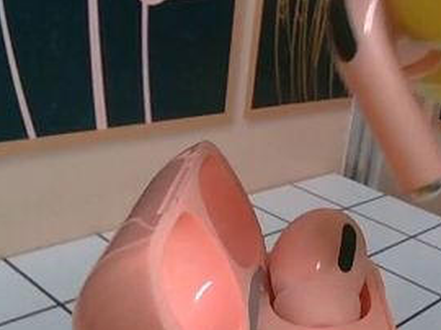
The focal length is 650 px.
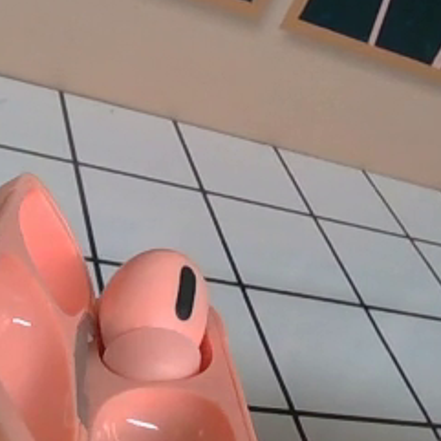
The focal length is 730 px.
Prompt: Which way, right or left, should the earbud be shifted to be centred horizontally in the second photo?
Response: Right

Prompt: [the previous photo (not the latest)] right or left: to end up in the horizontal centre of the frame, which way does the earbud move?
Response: Left

